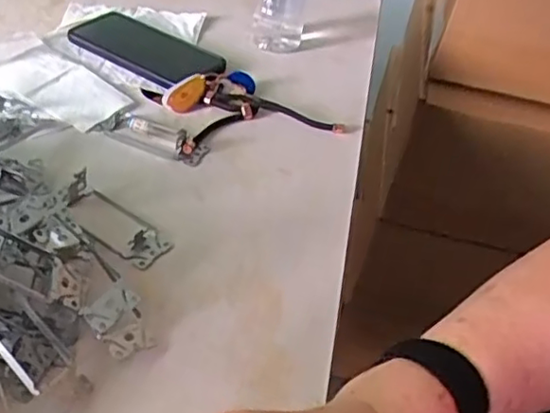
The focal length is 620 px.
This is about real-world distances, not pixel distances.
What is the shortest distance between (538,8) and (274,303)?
498mm

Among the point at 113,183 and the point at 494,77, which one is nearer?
the point at 113,183

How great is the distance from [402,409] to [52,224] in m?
0.242

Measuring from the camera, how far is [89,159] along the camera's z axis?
1.632 feet

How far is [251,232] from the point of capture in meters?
0.469

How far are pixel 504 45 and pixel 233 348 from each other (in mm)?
549

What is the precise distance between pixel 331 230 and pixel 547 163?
464mm

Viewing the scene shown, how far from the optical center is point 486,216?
896 mm

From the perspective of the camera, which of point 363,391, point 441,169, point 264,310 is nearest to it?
point 363,391

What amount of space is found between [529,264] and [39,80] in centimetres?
44.8

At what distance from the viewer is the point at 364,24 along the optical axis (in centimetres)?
74.3

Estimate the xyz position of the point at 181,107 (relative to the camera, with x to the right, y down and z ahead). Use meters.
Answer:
(-0.088, -0.093, 0.573)

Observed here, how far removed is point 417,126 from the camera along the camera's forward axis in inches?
31.82

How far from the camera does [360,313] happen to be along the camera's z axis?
103.4 cm

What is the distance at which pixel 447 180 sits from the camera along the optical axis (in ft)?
2.843

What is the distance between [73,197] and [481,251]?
665 mm

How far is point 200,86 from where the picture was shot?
22.74 inches

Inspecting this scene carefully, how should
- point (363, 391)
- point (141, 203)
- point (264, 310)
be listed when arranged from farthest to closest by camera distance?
1. point (141, 203)
2. point (264, 310)
3. point (363, 391)

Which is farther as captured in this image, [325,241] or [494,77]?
[494,77]

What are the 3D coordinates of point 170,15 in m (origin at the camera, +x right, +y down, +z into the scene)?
(-0.119, -0.219, 0.697)

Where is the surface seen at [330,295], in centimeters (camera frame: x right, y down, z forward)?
(3.8, 6.2, 43.7)

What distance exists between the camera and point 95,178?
18.98 inches

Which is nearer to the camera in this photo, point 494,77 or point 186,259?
point 186,259
